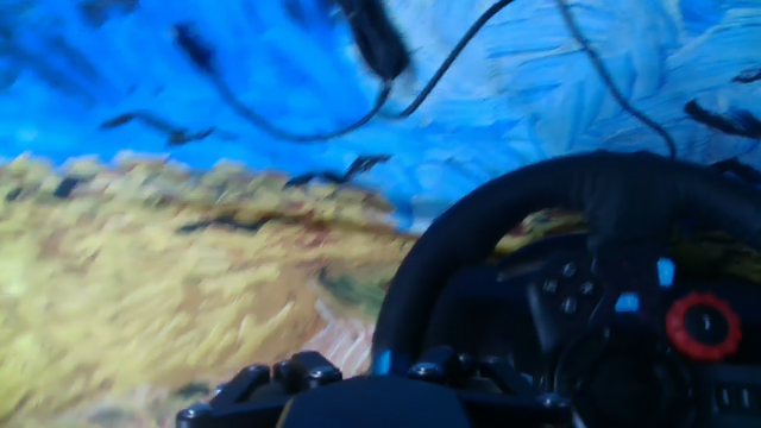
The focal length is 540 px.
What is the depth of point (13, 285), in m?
0.542
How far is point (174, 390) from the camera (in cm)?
56.6
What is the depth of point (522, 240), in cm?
42.6
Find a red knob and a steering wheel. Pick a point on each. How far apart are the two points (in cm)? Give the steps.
Red knob: at (704, 332), depth ≈ 27.9 cm
Steering wheel: at (637, 190), depth ≈ 31.5 cm
Gap across the image ≈ 7.6 cm
Depth gap = 31.5 - 27.9 = 3.6 cm
Straight-line distance = √(gap across the image² + depth gap²) = √(7.6² + 3.6²) = 8.4 cm
